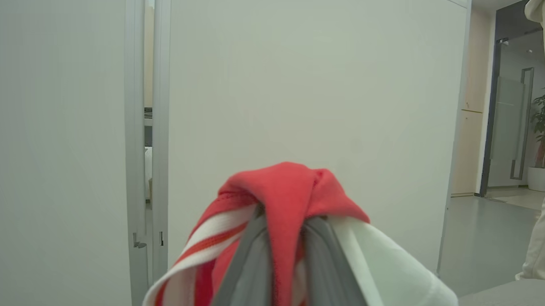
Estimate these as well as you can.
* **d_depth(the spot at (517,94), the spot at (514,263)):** 158 centimeters
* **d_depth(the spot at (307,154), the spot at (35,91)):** 21 centimeters
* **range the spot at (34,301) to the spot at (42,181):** 26 centimeters
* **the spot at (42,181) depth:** 49 centimeters
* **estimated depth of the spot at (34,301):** 49 centimeters
